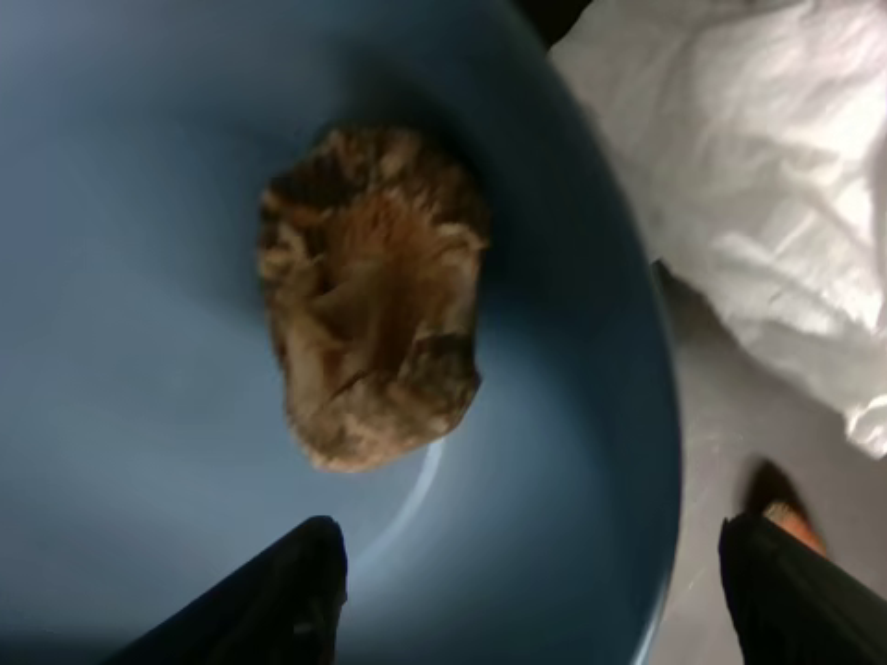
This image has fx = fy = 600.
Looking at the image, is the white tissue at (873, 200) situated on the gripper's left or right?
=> Right.
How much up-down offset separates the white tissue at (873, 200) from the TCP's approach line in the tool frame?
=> 4.8 centimetres up.
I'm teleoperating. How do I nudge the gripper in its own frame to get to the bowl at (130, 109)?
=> 7.8 centimetres to the left, 6.1 centimetres up, 5.1 centimetres forward.
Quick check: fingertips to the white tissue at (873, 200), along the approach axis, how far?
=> 3.0 centimetres.
